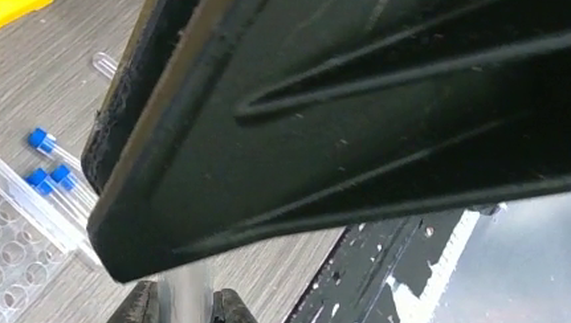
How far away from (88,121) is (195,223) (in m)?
0.350

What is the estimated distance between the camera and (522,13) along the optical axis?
81 mm

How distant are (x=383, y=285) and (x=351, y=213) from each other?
0.486 metres

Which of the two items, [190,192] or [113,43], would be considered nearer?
[190,192]

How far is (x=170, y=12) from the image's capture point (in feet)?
0.312

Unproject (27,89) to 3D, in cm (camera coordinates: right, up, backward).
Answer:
(-18.2, 5.2, -38.9)

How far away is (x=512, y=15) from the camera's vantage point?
0.268ft

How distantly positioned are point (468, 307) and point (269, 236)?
0.589 meters

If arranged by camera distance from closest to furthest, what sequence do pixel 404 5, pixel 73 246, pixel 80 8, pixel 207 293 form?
1. pixel 404 5
2. pixel 207 293
3. pixel 73 246
4. pixel 80 8

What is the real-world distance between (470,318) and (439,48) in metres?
0.601

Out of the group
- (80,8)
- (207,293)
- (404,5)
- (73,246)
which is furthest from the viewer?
(80,8)

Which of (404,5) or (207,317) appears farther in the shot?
(207,317)

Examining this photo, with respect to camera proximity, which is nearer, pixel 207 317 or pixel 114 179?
pixel 114 179

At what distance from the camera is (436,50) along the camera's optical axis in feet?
0.266

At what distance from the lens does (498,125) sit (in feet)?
0.310

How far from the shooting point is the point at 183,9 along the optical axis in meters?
0.095

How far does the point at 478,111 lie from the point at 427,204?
0.016 metres

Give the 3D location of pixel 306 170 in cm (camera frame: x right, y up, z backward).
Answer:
(0.3, -0.1, -9.1)

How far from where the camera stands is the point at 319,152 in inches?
3.54

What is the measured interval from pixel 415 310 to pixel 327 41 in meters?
0.534

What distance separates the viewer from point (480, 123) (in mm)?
94

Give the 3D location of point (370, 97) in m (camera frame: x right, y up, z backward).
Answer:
(0.012, 0.009, -0.087)

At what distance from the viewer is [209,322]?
12.8 cm
